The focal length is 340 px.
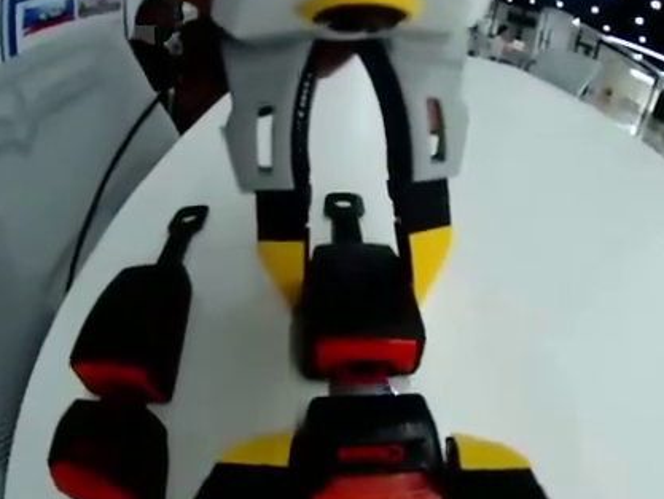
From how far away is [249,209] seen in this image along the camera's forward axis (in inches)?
9.77

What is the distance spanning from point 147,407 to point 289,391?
0.069m

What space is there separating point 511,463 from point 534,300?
13.7 cm

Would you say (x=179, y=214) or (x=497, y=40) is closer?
(x=179, y=214)

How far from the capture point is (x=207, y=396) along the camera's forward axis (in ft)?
0.445

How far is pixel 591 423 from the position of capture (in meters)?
0.116

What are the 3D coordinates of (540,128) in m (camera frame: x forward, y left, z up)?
(0.489, -0.361, 0.229)

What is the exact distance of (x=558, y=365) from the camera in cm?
14.5

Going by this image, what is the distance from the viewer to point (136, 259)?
20.7 cm

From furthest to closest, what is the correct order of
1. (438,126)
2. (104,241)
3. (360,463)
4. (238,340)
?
(104,241) → (238,340) → (438,126) → (360,463)

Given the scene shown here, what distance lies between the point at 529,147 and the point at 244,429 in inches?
18.48

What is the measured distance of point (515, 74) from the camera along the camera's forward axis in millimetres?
1125

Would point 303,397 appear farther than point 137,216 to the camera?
No

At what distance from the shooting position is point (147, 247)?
216mm

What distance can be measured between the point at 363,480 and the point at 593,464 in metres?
0.119

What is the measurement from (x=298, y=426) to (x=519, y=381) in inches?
4.34

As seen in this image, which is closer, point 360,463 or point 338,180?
point 360,463

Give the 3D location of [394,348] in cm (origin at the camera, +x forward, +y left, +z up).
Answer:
(12.7, -2.4, -3.9)

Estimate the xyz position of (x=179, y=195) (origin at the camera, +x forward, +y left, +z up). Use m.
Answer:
(0.268, 0.132, 0.049)

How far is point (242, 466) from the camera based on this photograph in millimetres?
77

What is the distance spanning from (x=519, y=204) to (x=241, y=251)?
23.9cm

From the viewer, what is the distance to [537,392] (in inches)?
5.26

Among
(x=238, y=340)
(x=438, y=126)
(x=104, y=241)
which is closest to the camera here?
(x=438, y=126)
